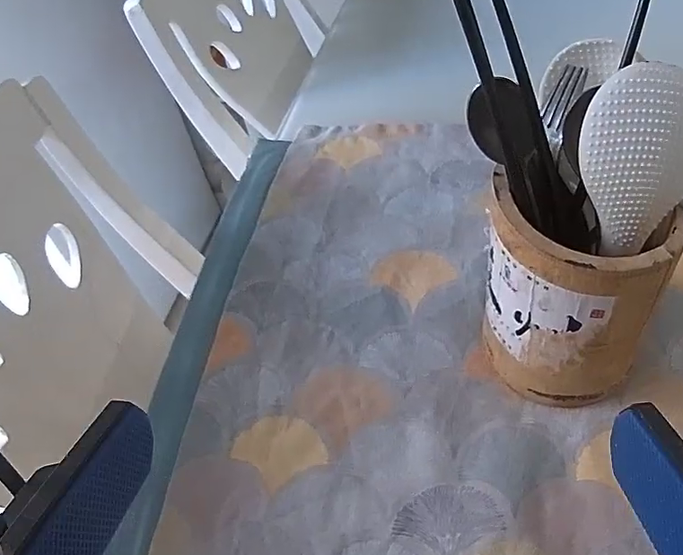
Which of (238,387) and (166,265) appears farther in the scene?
(166,265)

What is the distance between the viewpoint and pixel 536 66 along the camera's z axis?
21.15 inches

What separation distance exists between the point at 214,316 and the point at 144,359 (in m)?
0.161

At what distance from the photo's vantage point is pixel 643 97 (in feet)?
0.604

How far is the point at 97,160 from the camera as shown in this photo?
45.7cm

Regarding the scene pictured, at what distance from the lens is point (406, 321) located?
0.347m

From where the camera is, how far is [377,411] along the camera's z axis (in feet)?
1.016

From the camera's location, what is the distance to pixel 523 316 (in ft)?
0.829

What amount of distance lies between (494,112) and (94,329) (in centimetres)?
37.9

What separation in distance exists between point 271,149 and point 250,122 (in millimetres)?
195

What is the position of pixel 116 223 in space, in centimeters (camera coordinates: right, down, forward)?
(-20.6, -4.7, 47.3)

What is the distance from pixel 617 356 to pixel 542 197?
0.094 m

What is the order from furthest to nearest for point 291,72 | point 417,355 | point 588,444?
point 291,72 > point 417,355 > point 588,444

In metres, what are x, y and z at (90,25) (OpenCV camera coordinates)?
(-0.526, -0.506, 0.965)

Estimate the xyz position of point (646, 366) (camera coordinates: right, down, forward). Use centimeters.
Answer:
(18.2, 5.6, 29.3)

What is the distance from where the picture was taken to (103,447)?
0.092 meters

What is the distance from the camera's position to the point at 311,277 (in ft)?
1.261

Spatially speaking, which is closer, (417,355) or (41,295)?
(417,355)

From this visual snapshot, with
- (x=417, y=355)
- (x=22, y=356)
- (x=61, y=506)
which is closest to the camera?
(x=61, y=506)

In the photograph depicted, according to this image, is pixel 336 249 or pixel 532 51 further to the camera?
pixel 532 51

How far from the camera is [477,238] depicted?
0.381m

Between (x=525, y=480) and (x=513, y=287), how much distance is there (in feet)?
0.348

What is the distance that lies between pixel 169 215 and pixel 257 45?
744mm
